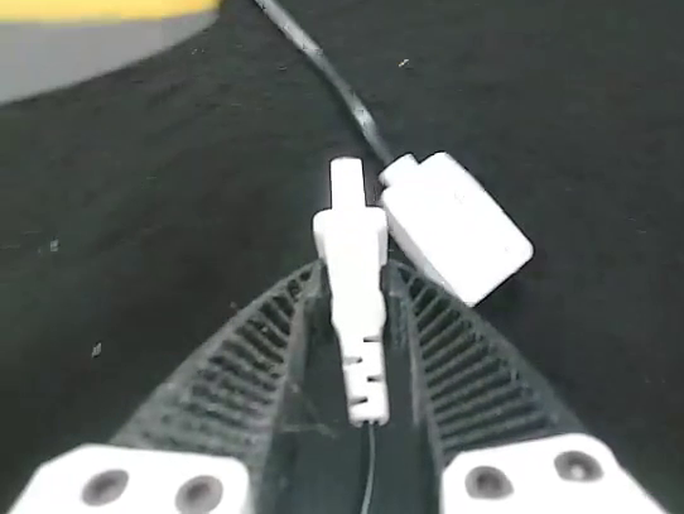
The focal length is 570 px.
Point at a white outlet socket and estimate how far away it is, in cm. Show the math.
Position in the image: (457, 227)
Endpoints: (394, 163), (499, 283)
Size in the image = √((499 - 394)² + (283 - 163)²) = 159 px
True size ≈ 5.6 cm
Distance from the camera = focal length · true size / size in the image = 570 · 5.6 / 159 = 20.1 cm
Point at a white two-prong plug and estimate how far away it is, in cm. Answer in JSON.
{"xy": [351, 241], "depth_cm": 12.1}
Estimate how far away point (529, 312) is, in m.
0.200
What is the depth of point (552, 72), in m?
0.234
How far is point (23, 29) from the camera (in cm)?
8.3
